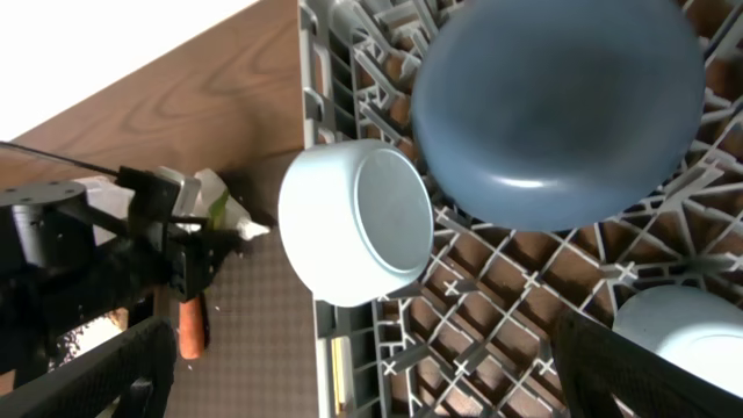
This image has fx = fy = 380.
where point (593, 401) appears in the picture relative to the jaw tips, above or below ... below
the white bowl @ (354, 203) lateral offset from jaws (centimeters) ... left 0.8
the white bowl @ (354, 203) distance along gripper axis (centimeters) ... 12.1
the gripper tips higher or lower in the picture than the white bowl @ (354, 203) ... lower
